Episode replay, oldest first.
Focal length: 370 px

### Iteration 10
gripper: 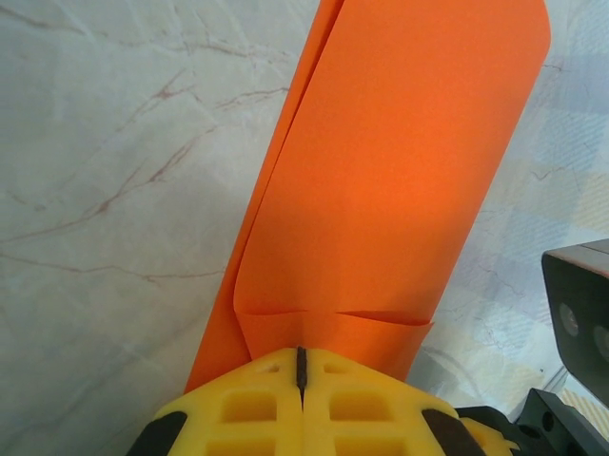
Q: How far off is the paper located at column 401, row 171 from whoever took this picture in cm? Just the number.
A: 9.8
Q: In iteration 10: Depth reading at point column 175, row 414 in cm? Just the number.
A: 6.2

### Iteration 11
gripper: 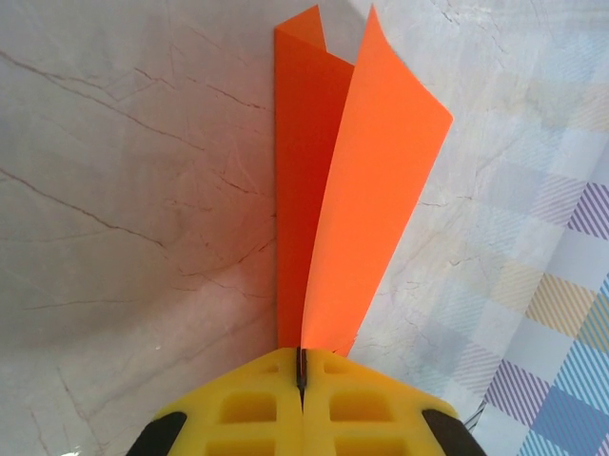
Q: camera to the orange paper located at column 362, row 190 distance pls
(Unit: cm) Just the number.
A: 14.6
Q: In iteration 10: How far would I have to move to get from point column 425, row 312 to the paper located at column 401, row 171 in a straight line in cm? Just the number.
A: 6.1
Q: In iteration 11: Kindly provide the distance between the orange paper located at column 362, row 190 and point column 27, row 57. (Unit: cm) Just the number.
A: 10.9
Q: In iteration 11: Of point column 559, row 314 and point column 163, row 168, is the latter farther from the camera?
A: no
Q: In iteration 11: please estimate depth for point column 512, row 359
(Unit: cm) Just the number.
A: 66.4
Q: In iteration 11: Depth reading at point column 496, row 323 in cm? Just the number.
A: 47.1
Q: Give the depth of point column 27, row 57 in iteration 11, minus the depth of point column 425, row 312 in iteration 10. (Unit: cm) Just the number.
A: -6.9
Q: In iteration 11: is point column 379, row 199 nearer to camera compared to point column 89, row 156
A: no
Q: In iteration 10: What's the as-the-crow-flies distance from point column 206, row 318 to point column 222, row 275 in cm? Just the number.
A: 0.9
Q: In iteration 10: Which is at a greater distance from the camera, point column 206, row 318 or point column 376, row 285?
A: point column 376, row 285
